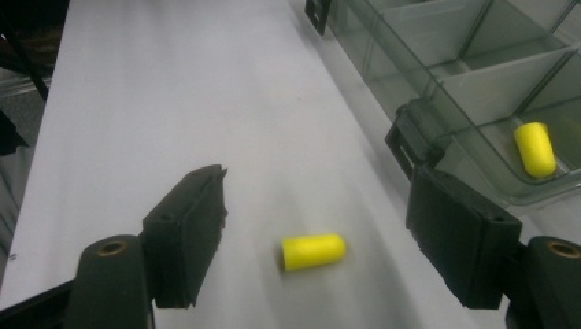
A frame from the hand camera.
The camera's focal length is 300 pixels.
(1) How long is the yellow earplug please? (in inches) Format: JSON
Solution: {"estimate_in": 1.0}
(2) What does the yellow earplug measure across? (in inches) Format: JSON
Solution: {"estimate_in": 0.5}
